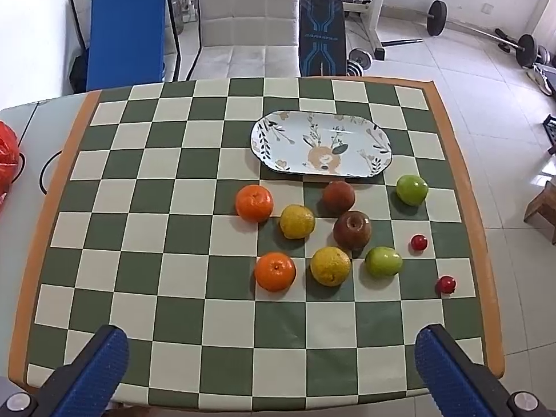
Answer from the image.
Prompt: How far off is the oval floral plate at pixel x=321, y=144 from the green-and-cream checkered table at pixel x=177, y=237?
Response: about 32.3 centimetres

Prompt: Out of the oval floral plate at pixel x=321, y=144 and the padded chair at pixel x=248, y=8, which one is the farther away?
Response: the padded chair

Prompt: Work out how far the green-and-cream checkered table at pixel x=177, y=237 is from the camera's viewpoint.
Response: about 57.8 centimetres

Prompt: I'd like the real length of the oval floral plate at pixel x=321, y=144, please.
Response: about 27.5 centimetres

